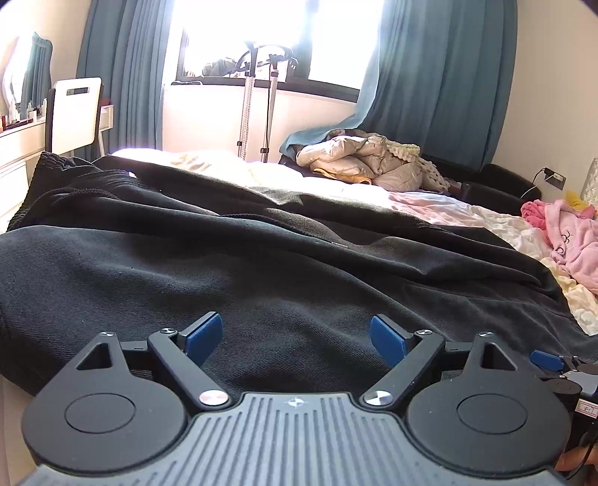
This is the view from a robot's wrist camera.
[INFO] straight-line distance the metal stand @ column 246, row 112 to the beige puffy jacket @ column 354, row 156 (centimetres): 56.9
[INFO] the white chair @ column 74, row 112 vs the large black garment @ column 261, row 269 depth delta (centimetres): 55.4
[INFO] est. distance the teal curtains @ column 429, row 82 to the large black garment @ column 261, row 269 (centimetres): 184.4
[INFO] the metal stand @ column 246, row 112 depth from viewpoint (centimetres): 123.0
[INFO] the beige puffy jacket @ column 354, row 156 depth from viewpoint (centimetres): 129.1
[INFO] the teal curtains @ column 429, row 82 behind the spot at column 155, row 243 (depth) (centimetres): 117.8
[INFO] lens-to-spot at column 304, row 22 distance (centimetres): 138.2
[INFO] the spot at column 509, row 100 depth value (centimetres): 145.1
